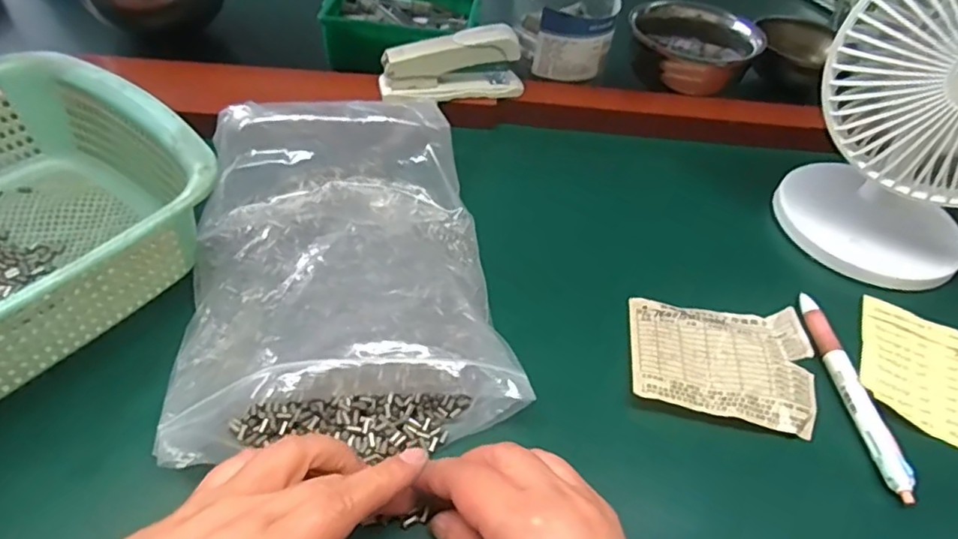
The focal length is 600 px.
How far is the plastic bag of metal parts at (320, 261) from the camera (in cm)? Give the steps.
Opposite edges: (164, 398), (534, 396)
Real size across the line of sight ~ 22.5 cm
Size in pixels = sqrt((534 - 164)**2 + (398 - 396)**2) = 370 px
Depth = focal length * real size / size in pixels = 600 * 22.5 / 370 = 36.5 cm
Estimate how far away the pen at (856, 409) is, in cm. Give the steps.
Opposite edges: (800, 292), (913, 505)
Real size across the line of sight ~ 14.6 cm
Size in pixels = sqrt((913 - 800)**2 + (505 - 292)**2) = 241 px
Depth = focal length * real size / size in pixels = 600 * 14.6 / 241 = 36.3 cm
